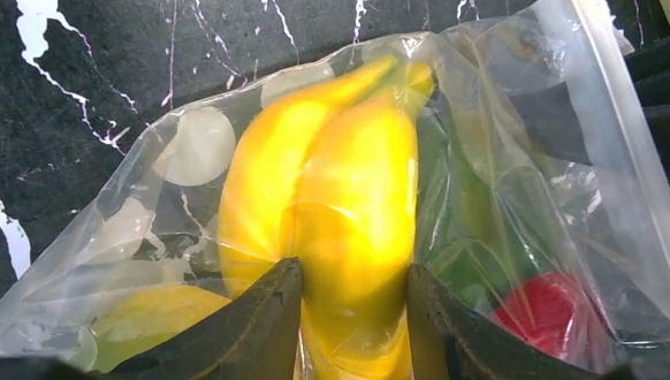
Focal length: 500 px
Guess how far the surface at (318, 136) is from the lens.
0.151m
Guess how far the surface at (443, 207) is from the lens.
0.159m
Guess how far the surface at (614, 59) is from the lens.
0.107m
Guess how far the surface at (279, 310) is from the lens.
0.103m
Guess how far the surface at (272, 85) is from the lens.
0.173m
Guess how far the surface at (182, 152) is from the lens.
0.166m
Camera-to-surface at (579, 60) range?
0.112m
